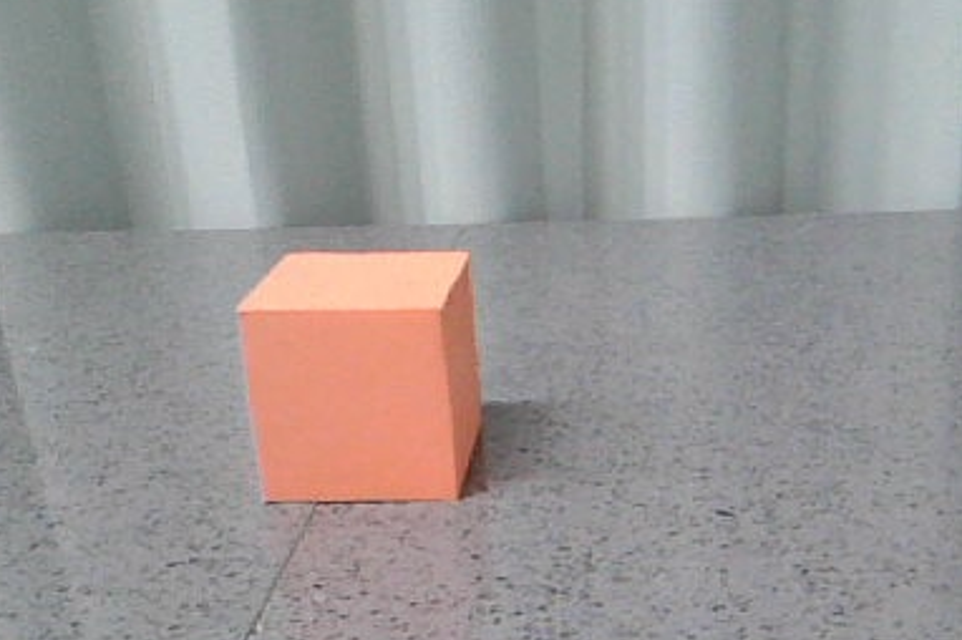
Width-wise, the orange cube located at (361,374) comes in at 0.074 metres.
